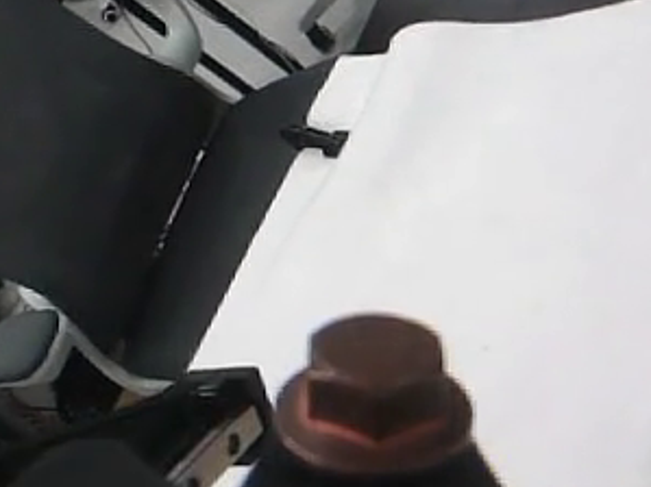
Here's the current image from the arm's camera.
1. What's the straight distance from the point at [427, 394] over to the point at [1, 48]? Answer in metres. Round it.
1.55 metres
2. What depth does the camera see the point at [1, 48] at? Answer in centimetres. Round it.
155 centimetres
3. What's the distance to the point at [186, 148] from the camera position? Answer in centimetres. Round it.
167 centimetres
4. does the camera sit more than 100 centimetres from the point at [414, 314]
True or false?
False
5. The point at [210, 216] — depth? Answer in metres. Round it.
1.58 metres
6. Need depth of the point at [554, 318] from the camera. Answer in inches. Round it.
21 inches
